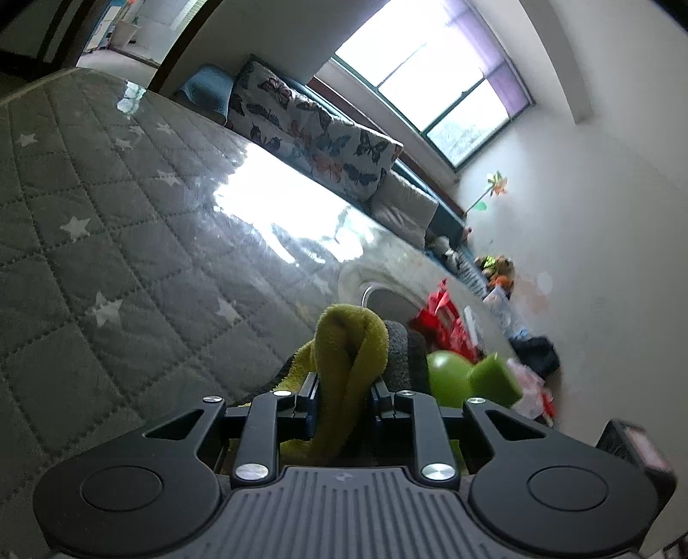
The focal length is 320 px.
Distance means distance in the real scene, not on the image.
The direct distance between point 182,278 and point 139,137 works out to 0.203 m.
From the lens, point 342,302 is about 0.341 m away.
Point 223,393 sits 0.172 m from the camera.
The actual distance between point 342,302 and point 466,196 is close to 2.998 m.
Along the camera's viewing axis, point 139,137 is 0.258 m out.
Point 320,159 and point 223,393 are 1.776 m apart.
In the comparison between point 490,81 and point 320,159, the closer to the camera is point 320,159.
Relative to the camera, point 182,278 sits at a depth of 0.202 m.
